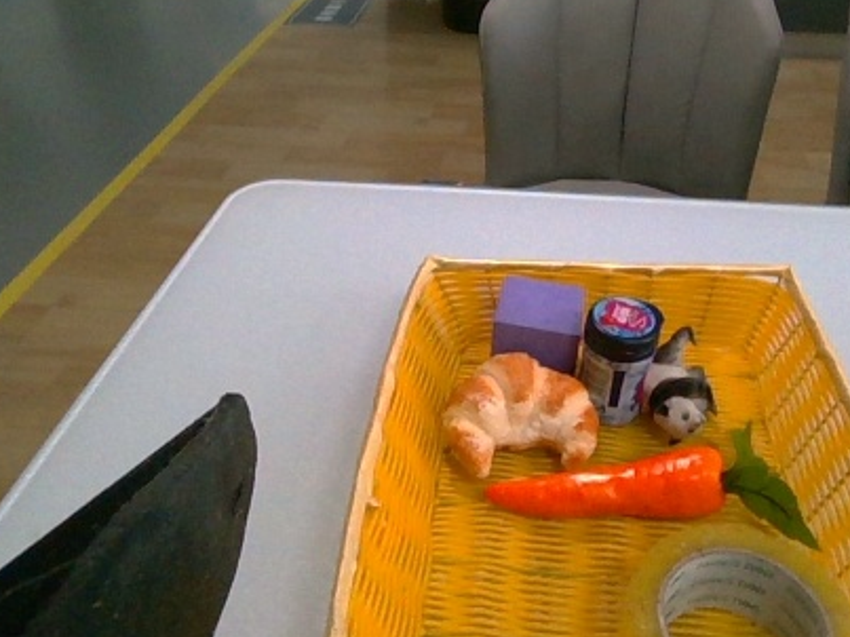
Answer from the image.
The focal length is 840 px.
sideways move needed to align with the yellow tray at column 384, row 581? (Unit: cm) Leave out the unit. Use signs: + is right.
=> -6.8
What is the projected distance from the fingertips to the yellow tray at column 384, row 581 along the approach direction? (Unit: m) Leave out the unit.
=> 0.196
